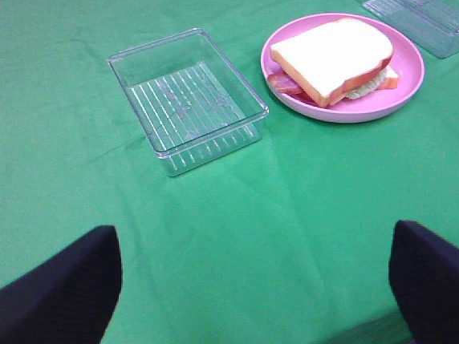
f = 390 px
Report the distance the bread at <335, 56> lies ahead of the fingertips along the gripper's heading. Along the tool axis, the bread at <335, 56> sits beyond the tool tip by 0.405 m.
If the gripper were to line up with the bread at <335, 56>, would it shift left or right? Relative to the end effector, the bread at <335, 56> falls on the right.
